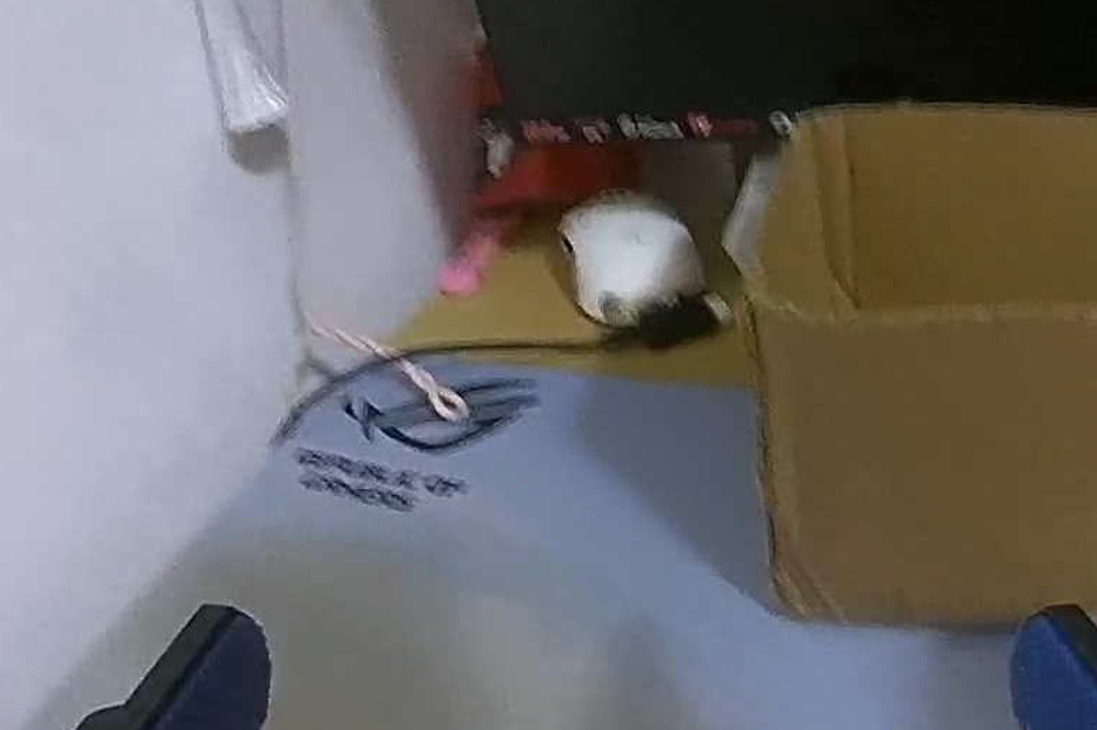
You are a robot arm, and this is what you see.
Measure the straight-line distance from the white mouse @ (634,255) to the cardboard box @ (1093,358). Measure in cm. Leave out the unit.
26.7

I'd like to know the width of the white mouse. Measure in cm. Leave out the unit.
5.8

